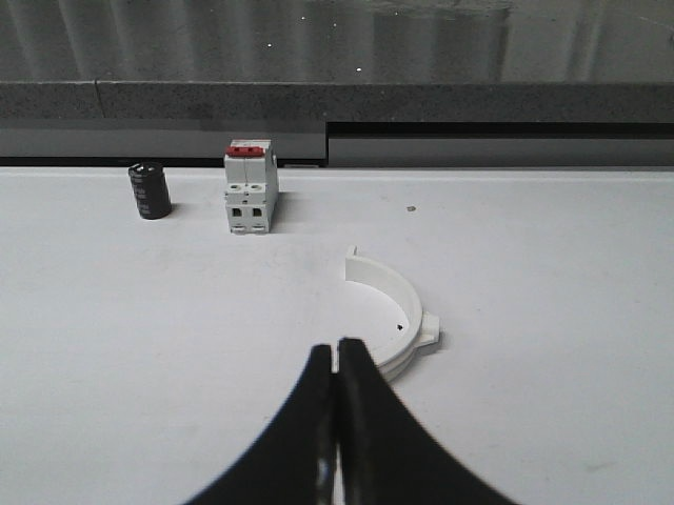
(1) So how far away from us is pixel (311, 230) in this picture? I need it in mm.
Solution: I'd estimate 463 millimetres.
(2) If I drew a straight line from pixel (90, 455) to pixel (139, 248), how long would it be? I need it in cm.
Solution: About 19.9 centimetres, straight-line.
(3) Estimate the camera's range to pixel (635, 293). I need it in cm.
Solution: I'd say 38.7 centimetres.
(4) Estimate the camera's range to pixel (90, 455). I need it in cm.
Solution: Estimated at 27.9 centimetres.
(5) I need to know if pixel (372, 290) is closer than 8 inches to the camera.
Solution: no
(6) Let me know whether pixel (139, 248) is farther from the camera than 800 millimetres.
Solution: no
